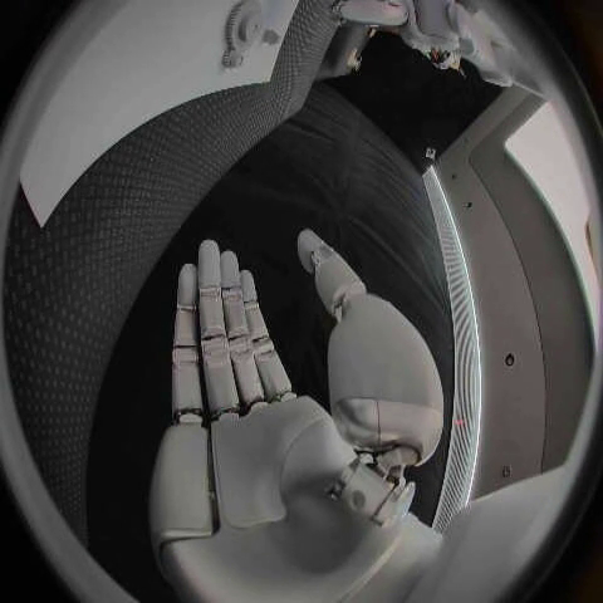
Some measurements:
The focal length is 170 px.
Seen from the camera, the surface at (200, 155) lies at a depth of 19.6 centimetres.
Seen from the camera, the surface at (230, 148) lies at a depth of 26.9 centimetres.
Seen from the camera, the surface at (216, 166) lies at a depth of 25.7 centimetres.
Seen from the camera, the surface at (152, 248) lies at a depth of 18.6 centimetres.
Seen from the camera, the surface at (150, 246) lies at a depth of 18.0 centimetres.
Seen from the camera, the surface at (199, 140) lies at a depth of 17.6 centimetres.
The camera depth at the surface at (258, 112) is 27.8 centimetres.
